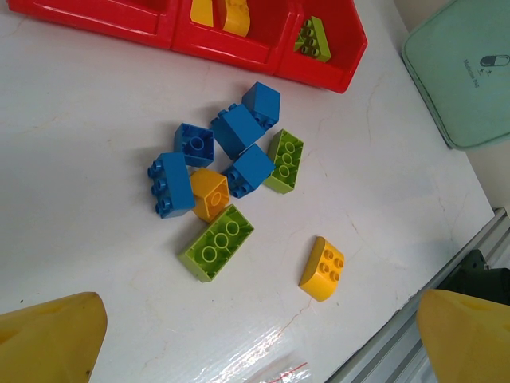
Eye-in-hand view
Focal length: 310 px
Prompt: Scanning the photo bottom row first and moving up, which gets encountered earlier, the lime green plastic brick at (209, 253) or the blue brick at (172, 191)?
Response: the lime green plastic brick

Prompt: A curtain is raised over the photo from its bottom edge. Which of the lime green plastic brick at (209, 253) or the blue brick at (172, 191) gets covered first?
Response: the lime green plastic brick

